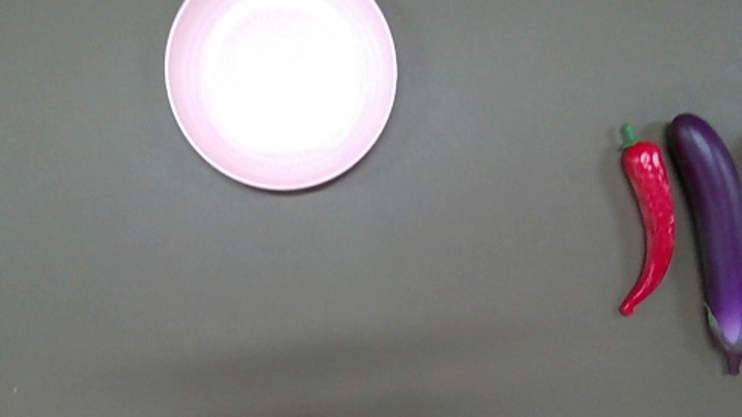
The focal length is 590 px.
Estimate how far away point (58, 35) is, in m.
0.510
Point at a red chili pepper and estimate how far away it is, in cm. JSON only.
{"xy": [650, 228], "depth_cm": 53.7}
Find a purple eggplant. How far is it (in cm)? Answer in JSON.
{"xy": [717, 231], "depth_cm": 52.5}
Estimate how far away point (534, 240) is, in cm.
54.7
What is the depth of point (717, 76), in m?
0.535
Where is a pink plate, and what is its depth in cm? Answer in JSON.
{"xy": [283, 70], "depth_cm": 51.3}
